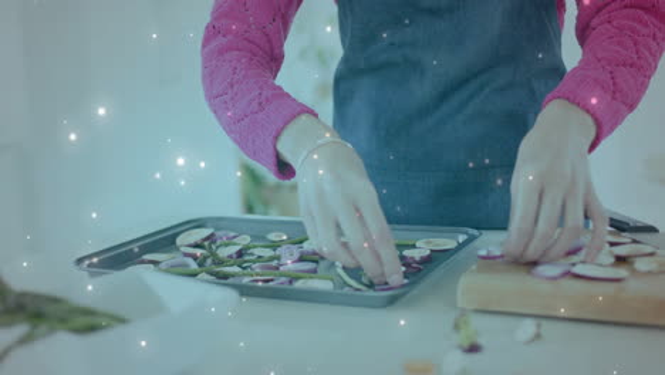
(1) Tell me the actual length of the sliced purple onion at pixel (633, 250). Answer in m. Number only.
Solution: 0.046
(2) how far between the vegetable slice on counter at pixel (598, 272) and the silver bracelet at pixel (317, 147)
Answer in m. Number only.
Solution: 0.309
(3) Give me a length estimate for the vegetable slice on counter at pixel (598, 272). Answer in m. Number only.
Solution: 0.055
